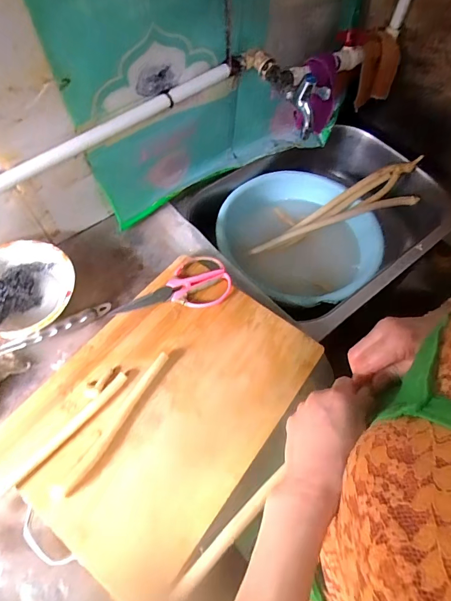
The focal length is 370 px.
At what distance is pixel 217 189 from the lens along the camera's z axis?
2.457 feet

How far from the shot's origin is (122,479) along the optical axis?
0.47 metres

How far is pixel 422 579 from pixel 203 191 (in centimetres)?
67.0

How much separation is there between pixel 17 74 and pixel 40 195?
7.07 inches

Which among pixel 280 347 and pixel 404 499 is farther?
pixel 280 347

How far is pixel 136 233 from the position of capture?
658mm

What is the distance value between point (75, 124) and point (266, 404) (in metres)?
0.46

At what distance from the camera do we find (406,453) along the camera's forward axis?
210mm

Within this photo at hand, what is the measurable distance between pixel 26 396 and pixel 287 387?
36.0 centimetres

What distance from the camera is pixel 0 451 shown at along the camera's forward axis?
1.583 feet

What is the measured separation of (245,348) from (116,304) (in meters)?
0.22

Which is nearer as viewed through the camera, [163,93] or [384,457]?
[384,457]

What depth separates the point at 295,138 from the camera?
792mm

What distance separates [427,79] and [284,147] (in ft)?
1.03

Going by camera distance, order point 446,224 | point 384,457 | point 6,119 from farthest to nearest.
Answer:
point 446,224 → point 6,119 → point 384,457

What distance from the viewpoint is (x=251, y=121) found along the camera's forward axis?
0.72 metres

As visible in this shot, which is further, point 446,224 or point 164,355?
point 446,224

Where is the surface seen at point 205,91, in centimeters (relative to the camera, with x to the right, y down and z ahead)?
(-3.2, -34.3, 58.0)

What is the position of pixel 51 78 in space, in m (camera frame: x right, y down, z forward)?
(-0.212, -0.273, 0.442)

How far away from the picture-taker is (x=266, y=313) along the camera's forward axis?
57.2 cm

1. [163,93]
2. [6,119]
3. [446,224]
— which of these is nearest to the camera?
[6,119]

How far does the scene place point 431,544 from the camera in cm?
17.1

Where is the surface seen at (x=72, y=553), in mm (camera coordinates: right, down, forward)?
(-167, 277, 431)
